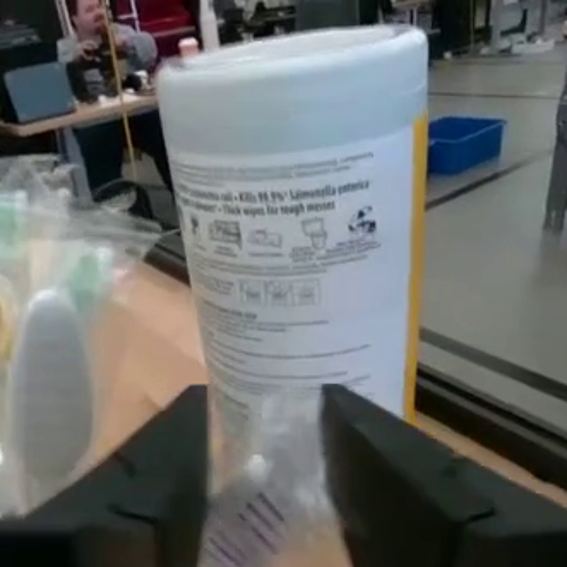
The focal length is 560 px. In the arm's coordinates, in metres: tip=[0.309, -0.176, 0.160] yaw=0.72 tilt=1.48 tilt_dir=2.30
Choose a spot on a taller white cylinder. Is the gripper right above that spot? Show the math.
Taller white cylinder: at (297, 120)
Going straight down, the gripper lands: below the picture
Offset right in the picture ≈ 0.024 m
Offset up in the picture ≈ 0.101 m
Picture right, in the arm's axes = (cos(yaw), sin(yaw)) = (cos(0.72), sin(0.72)) = (0.752, 0.659)
Picture up, in the arm's axes = (-sin(yaw), cos(yaw)) = (-0.659, 0.752)
Move = offset right × picture right + offset up × picture up = 0.024 × (0.752, 0.659) + 0.101 × (-0.659, 0.752) = (-0.049, 0.092) m
Target = tip + move = (0.309, -0.176) + (-0.049, 0.092) = (0.260, -0.084) m
Distance to move = √((-0.049)² + 0.092²) = 0.104 m
Lined up (within 0.02 m)? 0.104 ≥ 0.02, so no
